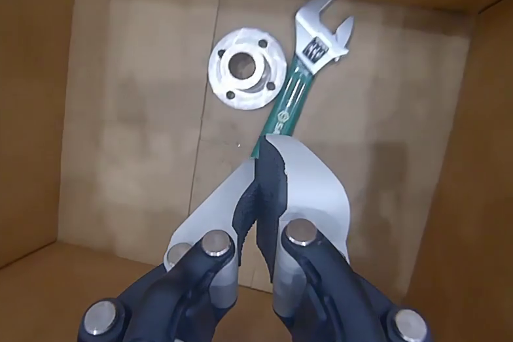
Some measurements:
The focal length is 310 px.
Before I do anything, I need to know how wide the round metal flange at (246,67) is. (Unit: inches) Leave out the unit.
2

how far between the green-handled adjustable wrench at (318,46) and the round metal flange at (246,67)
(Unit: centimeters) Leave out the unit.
5

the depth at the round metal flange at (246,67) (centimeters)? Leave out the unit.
22

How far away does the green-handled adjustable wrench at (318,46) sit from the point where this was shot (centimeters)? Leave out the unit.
20

